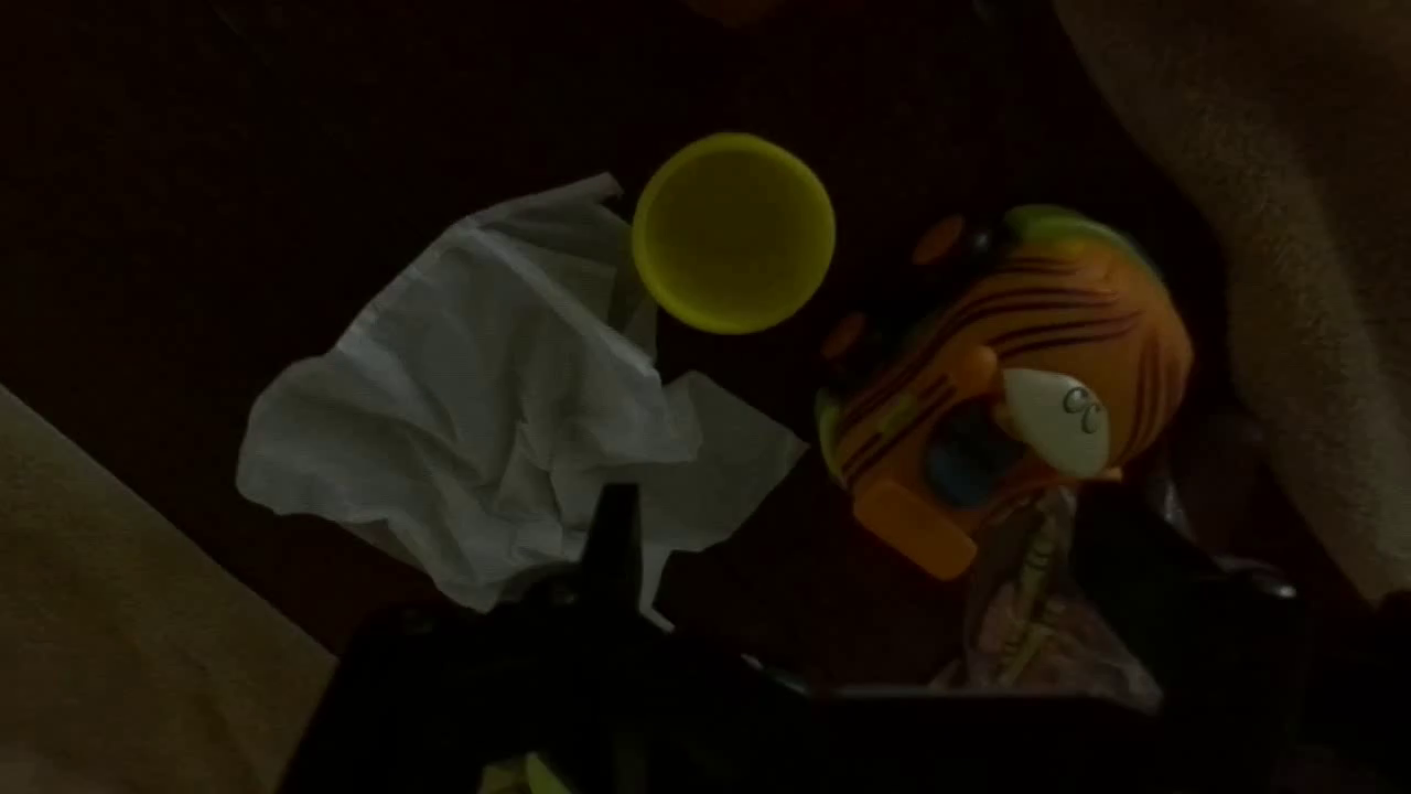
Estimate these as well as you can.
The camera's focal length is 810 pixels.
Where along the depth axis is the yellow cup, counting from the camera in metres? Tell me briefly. I'd say 0.260 m.
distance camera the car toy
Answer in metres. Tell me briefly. I'd say 0.232 m.
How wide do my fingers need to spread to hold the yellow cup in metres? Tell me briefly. Looks like 0.059 m.
